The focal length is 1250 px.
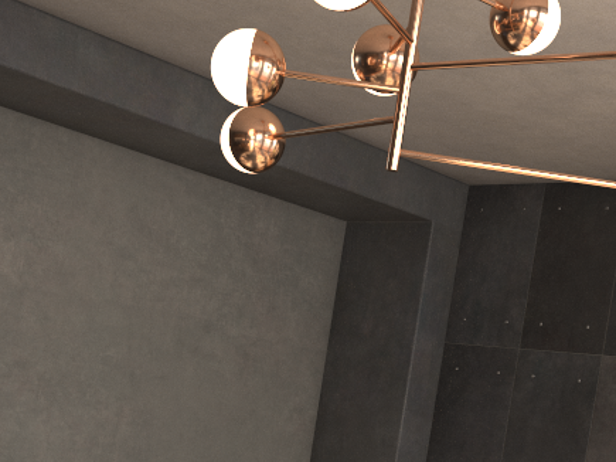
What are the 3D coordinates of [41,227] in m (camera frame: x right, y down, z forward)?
(-1.42, -0.01, 6.79)

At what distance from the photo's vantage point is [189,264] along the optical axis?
7.51 meters

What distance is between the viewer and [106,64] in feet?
20.4

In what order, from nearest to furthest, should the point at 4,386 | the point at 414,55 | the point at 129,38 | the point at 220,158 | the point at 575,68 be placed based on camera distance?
the point at 414,55 → the point at 575,68 → the point at 129,38 → the point at 4,386 → the point at 220,158

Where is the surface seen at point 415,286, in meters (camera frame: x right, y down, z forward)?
(0.68, 0.35, 7.92)

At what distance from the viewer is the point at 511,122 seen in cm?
655

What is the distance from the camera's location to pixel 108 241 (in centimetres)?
710

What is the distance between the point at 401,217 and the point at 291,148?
1.21 meters

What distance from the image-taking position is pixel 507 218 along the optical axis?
26.0ft

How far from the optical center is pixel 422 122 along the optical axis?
6.84m

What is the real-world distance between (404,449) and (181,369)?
1499mm

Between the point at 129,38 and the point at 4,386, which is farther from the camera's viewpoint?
the point at 4,386

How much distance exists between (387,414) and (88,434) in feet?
6.39

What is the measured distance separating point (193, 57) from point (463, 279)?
8.48ft

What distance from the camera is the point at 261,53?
3235mm

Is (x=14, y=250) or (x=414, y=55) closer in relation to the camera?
(x=414, y=55)

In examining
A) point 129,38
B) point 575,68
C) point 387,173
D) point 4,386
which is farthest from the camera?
point 387,173

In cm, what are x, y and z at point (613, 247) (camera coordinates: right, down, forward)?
(177, 10, 734)

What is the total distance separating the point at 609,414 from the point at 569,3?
303 centimetres

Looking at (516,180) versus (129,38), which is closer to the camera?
(129,38)

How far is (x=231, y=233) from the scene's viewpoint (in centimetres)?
775

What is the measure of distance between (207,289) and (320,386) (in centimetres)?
118

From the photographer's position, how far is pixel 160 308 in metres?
7.35
